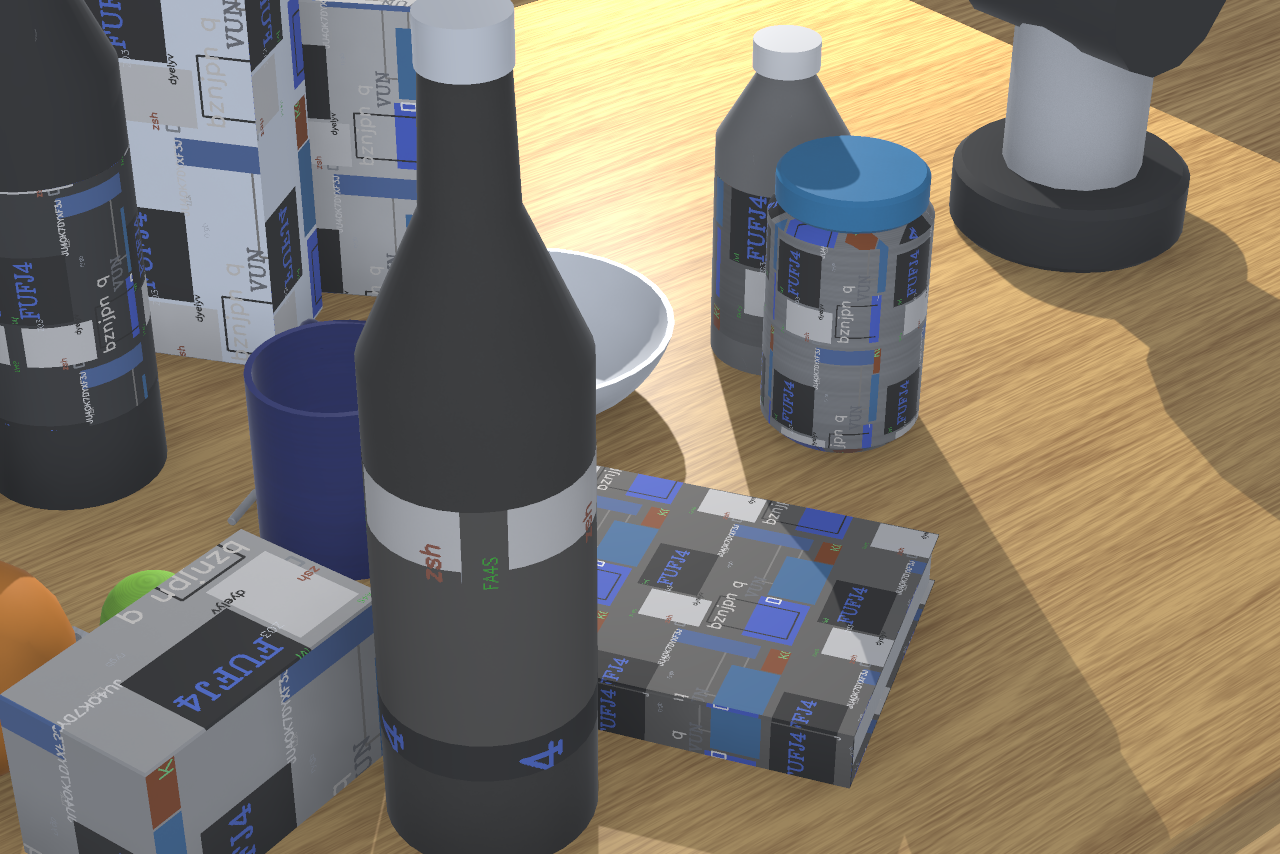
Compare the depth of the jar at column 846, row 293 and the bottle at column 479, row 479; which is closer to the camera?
the bottle

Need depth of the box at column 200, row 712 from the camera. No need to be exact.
77 centimetres

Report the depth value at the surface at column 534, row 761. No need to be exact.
79 centimetres

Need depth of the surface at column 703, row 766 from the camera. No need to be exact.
85 centimetres

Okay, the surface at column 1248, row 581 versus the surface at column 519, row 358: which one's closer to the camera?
the surface at column 519, row 358

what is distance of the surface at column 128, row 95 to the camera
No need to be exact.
102 centimetres

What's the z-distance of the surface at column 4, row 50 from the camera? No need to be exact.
88 centimetres

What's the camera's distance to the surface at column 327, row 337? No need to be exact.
97 centimetres

